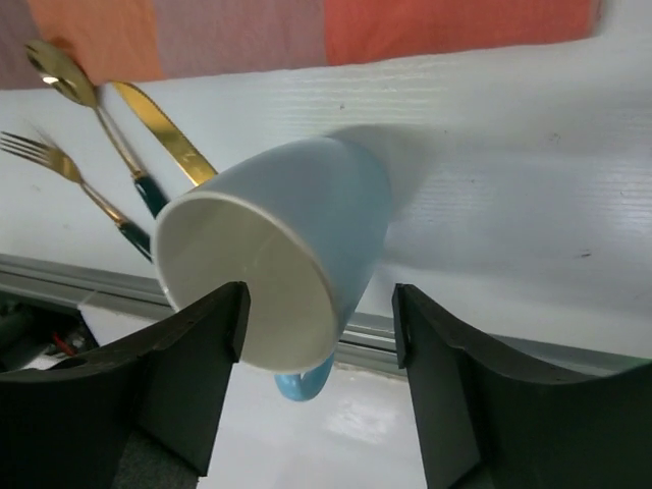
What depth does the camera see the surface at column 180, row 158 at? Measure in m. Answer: It's about 0.265 metres away.
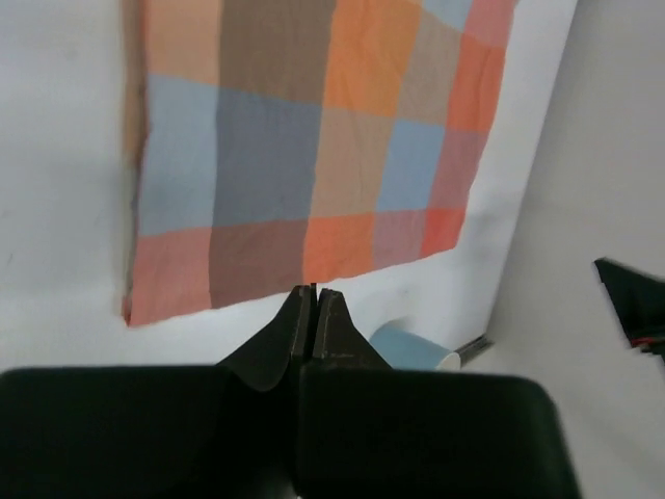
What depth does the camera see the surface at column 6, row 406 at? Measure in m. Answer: It's about 0.032 metres away.
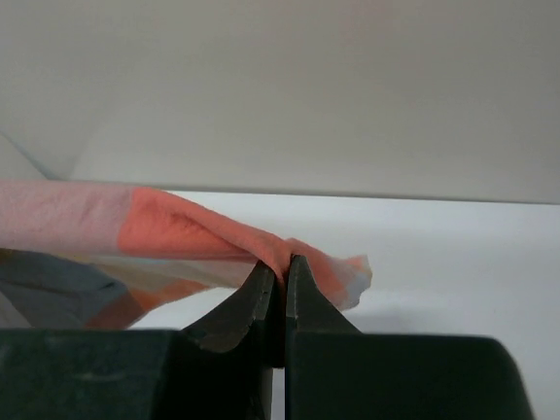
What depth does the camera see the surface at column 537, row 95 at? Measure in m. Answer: It's about 0.475 metres away.
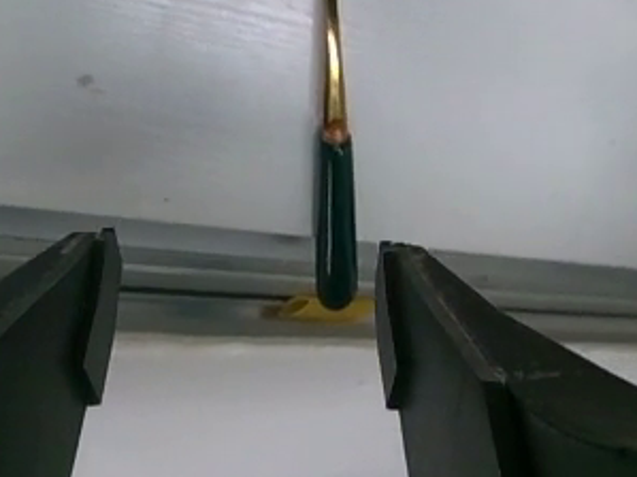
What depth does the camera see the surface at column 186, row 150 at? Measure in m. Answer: It's about 0.243 metres away.
